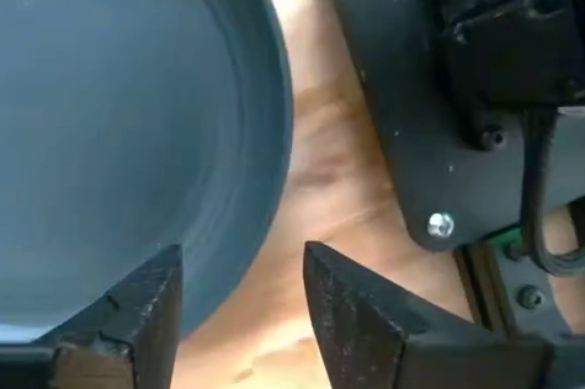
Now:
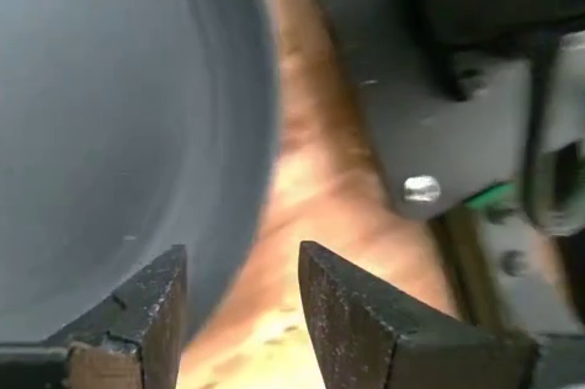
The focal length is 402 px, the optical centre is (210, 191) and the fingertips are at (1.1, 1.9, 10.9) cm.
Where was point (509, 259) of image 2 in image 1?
[523, 292]
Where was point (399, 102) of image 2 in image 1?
[423, 146]
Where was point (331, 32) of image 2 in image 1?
[362, 84]
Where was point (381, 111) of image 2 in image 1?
[403, 151]
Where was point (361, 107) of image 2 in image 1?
[386, 147]
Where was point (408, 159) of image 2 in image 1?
[431, 197]
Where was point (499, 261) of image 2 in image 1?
[514, 294]
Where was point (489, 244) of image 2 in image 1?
[506, 278]
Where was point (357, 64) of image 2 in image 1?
[385, 111]
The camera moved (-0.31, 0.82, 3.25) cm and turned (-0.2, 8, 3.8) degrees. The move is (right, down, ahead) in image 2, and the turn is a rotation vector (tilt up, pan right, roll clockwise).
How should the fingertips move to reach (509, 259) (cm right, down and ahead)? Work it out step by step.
In image 1: (523, 292)
Lens distortion: small
Corrected for the turn = (523, 292) rotated by (0.2, -8, -3.8) degrees = (446, 264)
Disparity in x = 446 - 509 = -63 px
Pixels from centre = 446 - 210 = 236 px
Depth = (focal length * move right - pixels from centre * move ahead) / disparity = (402 * (-0.31) - 236 * 3.25) / (-63) = (-124.62 - 767) / (-63) = -891.62 / (-63) = 14.2 cm
Right of the camera = (x - centre x) * depth / focal length = (509 - 210) * 14.2 / 402 = 10.6 cm
Down from the camera = (y - centre y) * depth / focal length = (259 - 191) * 14.2 / 402 = 2.4 cm
From the fingertips = (right, down, depth) - fingertips = (10.6, 2.4, 14.2) - (1.1, 1.9, 10.9) = (9.5, 0.5, 3.3) cm
Between the fingers? no
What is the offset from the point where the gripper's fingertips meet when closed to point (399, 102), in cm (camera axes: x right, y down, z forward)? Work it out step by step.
In image 1: (423, 146)
Lens distortion: small
Corrected for the turn = (423, 146) rotated by (0.2, -8, -3.8) degrees = (353, 136)
Disparity in x = 353 - 399 = -46 px
Pixels from centre = 353 - 210 = 143 px
Depth = (focal length * move right - pixels from centre * move ahead) / disparity = (402 * (-0.31) - 143 * 3.25) / (-46) = (-124.62 - 464.75) / (-46) = -589.37 / (-46) = 12.8 cm
Right of the camera = (x - centre x) * depth / focal length = (399 - 210) * 12.8 / 402 = 6.0 cm
Down from the camera = (y - centre y) * depth / focal length = (102 - 191) * 12.8 / 402 = -2.8 cm
From the fingertips = (right, down, depth) - fingertips = (6.0, -2.8, 12.8) - (1.1, 1.9, 10.9) = (4.9, -4.7, 1.9) cm
Between the fingers? no
